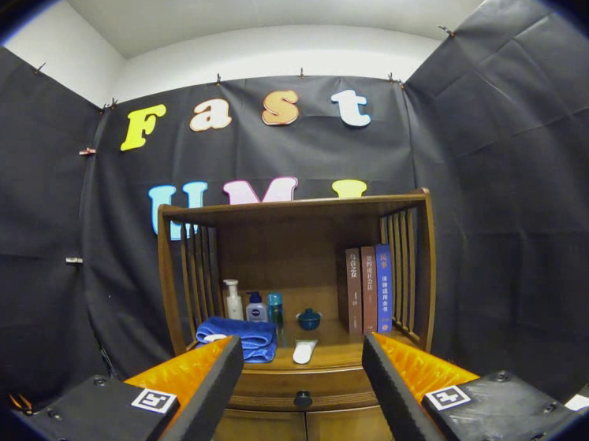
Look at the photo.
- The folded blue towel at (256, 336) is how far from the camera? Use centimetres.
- Roughly 51 cm
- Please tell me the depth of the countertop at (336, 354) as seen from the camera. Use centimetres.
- Roughly 50 cm
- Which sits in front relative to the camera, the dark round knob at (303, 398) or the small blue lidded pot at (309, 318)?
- The dark round knob
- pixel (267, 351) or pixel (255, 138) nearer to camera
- Pixel (267, 351)
